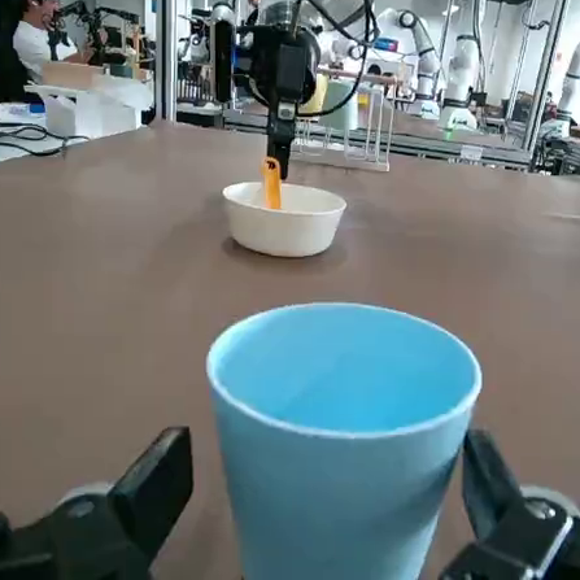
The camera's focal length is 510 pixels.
<question>How far forward must the end effector still travel before its fingertips draw even with the upright light-blue cylindrical cup near x=343, y=387?</question>
<answer>2.5 centimetres</answer>
<question>what sideways move puts the gripper in line with the upright light-blue cylindrical cup near x=343, y=387?</question>
<answer>Right by 0.3 centimetres</answer>
